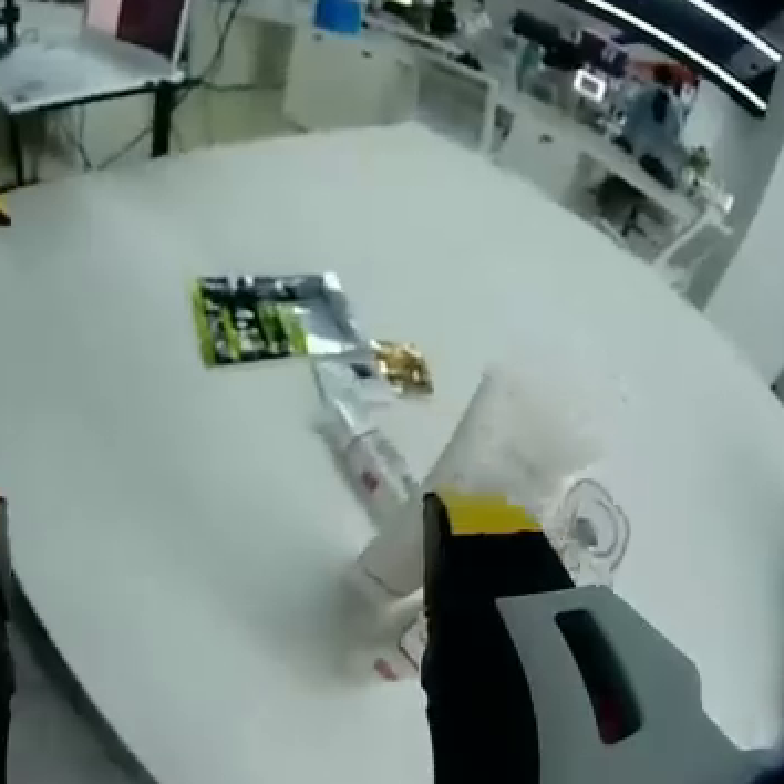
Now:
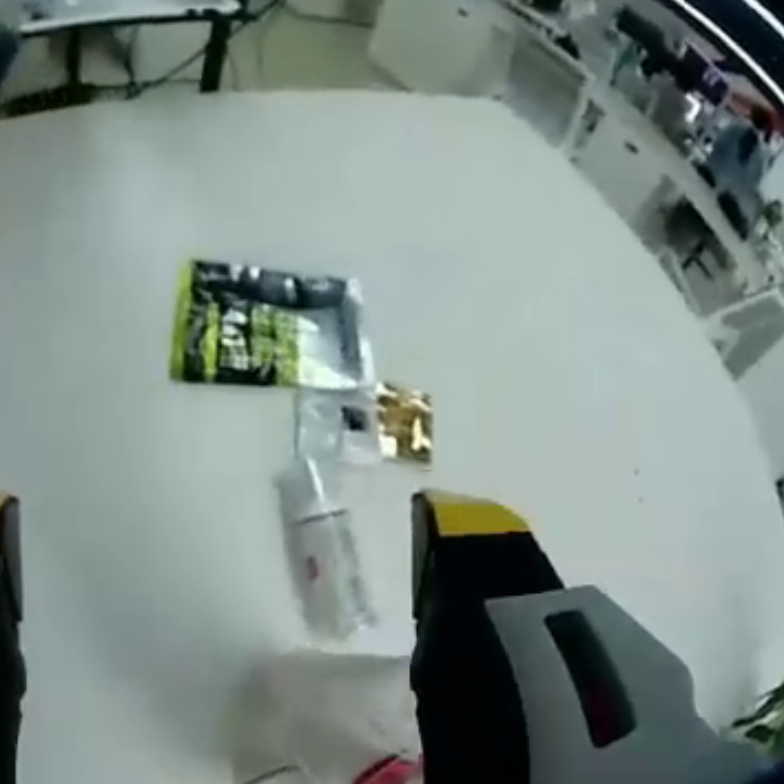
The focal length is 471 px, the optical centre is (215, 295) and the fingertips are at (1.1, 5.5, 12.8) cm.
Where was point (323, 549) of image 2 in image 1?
[371, 463]
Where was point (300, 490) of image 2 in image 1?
[337, 429]
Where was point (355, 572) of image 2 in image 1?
[405, 471]
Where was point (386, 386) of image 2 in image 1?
[380, 344]
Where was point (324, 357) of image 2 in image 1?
[322, 332]
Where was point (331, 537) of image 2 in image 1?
[370, 451]
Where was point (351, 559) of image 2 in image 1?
[398, 463]
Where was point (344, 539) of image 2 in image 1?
[386, 451]
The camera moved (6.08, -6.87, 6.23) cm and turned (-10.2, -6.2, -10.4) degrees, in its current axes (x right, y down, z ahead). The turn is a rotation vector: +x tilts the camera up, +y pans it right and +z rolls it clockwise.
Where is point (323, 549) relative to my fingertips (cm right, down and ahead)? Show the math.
Match in image 1: (371, 463)
Lens distortion: too large to triangulate
Depth ≈ 24.4 cm
Right of the camera ≈ 6.4 cm
Down from the camera ≈ 15.1 cm
Offset = (right, down, depth) - fingertips = (6.4, 15.1, 24.4) - (1.1, 5.5, 12.8) = (5.3, 9.6, 11.6) cm
Would closing now pinch that exact spot? no
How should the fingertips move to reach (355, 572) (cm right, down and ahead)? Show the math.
Match in image 1: (405, 471)
Lens distortion: too large to triangulate
Depth ≈ 23.3 cm
Right of the camera ≈ 8.2 cm
Down from the camera ≈ 16.3 cm
Offset = (right, down, depth) - fingertips = (8.2, 16.3, 23.3) - (1.1, 5.5, 12.8) = (7.1, 10.8, 10.5) cm
Would closing now pinch that exact spot? no
